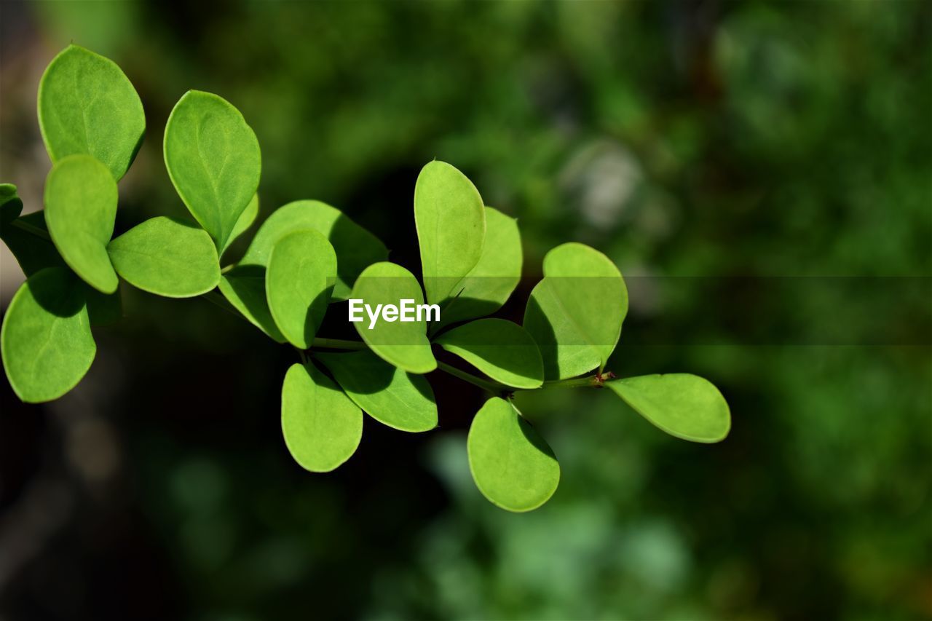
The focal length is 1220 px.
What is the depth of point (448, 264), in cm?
16.7
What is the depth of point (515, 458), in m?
0.16
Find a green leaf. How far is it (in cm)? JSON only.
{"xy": [212, 161], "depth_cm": 17.1}
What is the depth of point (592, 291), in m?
0.16
